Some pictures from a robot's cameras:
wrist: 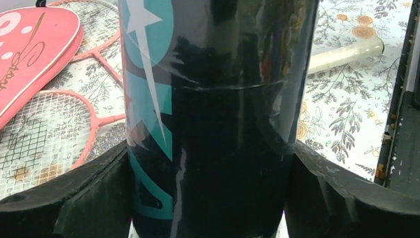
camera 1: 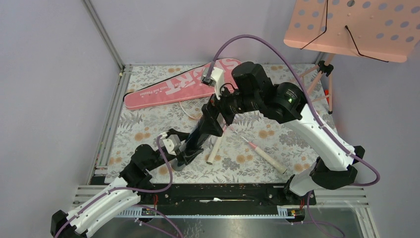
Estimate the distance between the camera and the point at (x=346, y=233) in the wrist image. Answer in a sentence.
The distance from the camera to the point at (x=346, y=233) in the wrist image is 79 millimetres.
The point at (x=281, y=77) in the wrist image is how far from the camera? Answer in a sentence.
Seen from the camera, the point at (x=281, y=77) in the wrist image lies at a depth of 85 millimetres.
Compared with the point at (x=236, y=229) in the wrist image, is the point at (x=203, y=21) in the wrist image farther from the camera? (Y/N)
N
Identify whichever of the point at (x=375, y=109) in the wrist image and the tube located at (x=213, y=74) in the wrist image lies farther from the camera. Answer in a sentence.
As for the point at (x=375, y=109) in the wrist image and the tube located at (x=213, y=74) in the wrist image, the farther away is the point at (x=375, y=109) in the wrist image.
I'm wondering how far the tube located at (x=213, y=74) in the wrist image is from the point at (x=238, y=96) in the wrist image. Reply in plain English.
Straight-line distance, the point at (x=238, y=96) in the wrist image to the tube located at (x=213, y=74) in the wrist image: 10 millimetres.
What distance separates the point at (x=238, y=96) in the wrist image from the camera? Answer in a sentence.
Measured from the camera, the point at (x=238, y=96) in the wrist image is 84 millimetres away.
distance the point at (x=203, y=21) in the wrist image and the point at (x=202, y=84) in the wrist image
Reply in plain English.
Straight-line distance, the point at (x=203, y=21) in the wrist image to the point at (x=202, y=84) in the wrist image: 16 millimetres.
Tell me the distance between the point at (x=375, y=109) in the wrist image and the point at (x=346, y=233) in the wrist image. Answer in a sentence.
The distance of the point at (x=375, y=109) in the wrist image from the point at (x=346, y=233) in the wrist image is about 374 millimetres.
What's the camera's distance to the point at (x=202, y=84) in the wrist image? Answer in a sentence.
Looking through the camera, the point at (x=202, y=84) in the wrist image is about 82 millimetres away.
